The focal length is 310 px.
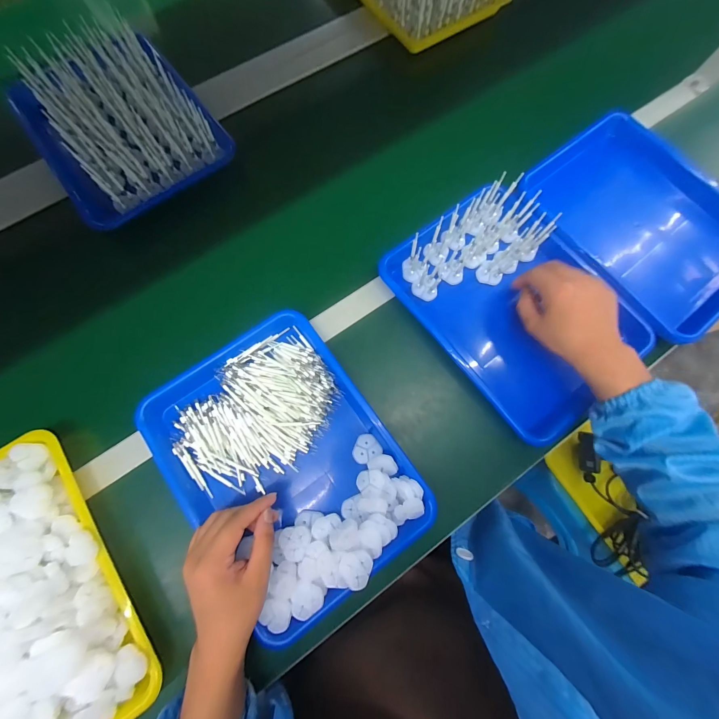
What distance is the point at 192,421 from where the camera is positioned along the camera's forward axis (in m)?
0.40

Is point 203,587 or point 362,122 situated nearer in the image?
point 203,587

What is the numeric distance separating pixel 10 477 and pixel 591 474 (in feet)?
2.89

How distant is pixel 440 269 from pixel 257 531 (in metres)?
0.40

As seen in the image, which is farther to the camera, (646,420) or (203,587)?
(646,420)

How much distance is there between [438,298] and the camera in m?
0.46

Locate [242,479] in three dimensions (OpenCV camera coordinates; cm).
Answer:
(-14.6, 15.0, 39.0)

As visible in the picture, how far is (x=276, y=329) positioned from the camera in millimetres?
432

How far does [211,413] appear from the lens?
15.64 inches

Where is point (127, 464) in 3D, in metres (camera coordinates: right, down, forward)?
(-0.296, 0.133, 0.396)

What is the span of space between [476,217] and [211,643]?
0.60 m

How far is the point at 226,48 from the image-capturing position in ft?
2.05

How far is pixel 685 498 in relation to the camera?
30.0 cm

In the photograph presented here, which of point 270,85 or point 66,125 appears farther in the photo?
point 270,85

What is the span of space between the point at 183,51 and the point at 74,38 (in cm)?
17.6

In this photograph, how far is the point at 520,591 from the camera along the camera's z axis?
27.6 centimetres

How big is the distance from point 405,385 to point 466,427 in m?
0.10

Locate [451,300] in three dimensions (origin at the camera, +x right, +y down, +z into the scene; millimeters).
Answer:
(136, -87, 460)

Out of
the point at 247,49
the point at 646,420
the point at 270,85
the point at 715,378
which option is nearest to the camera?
the point at 646,420

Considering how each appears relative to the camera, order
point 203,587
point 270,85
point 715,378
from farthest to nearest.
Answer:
1. point 715,378
2. point 270,85
3. point 203,587

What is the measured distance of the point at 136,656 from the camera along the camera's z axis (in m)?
0.33

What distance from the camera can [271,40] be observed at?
0.66m

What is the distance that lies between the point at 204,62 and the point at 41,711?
98.0 cm
